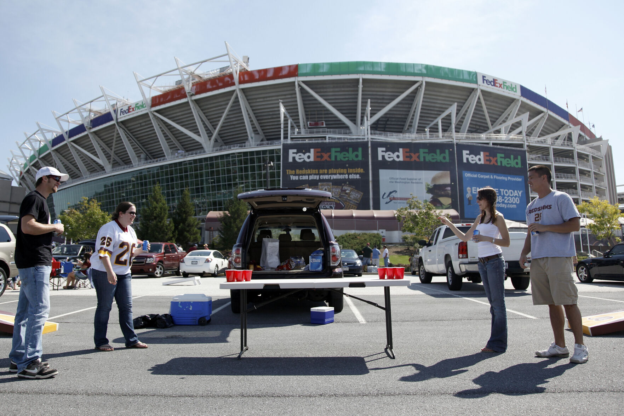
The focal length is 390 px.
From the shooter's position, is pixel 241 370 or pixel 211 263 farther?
pixel 211 263

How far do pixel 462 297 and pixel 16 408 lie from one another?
8876 millimetres

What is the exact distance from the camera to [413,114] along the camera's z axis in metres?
54.1

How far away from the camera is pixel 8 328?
17.0ft

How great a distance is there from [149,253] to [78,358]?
1596 centimetres

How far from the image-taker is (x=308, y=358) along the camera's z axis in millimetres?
4105

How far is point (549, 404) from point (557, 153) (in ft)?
227

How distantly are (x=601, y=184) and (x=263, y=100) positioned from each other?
57840 millimetres

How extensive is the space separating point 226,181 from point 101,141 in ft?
82.0

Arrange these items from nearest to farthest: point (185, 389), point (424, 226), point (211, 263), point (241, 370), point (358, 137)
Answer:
point (185, 389) < point (241, 370) < point (211, 263) < point (424, 226) < point (358, 137)

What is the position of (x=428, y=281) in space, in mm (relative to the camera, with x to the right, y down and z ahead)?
(4115, 2622, 13711)

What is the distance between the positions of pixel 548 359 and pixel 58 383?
4.61 meters

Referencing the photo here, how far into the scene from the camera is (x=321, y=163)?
159ft

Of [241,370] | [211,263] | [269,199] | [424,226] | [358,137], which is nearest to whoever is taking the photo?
[241,370]

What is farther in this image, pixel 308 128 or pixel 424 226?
pixel 308 128

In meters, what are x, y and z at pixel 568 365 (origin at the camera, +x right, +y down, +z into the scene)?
(2.43, 1.49, 3.66)

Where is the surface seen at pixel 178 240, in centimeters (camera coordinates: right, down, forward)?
(-1387, 334, 4009)

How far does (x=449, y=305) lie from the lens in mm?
8141

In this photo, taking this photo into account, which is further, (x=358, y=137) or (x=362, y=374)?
(x=358, y=137)

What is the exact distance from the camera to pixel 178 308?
634cm

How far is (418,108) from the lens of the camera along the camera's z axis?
168 ft

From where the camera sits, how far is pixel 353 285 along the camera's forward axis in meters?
3.99

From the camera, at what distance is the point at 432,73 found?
4916 centimetres
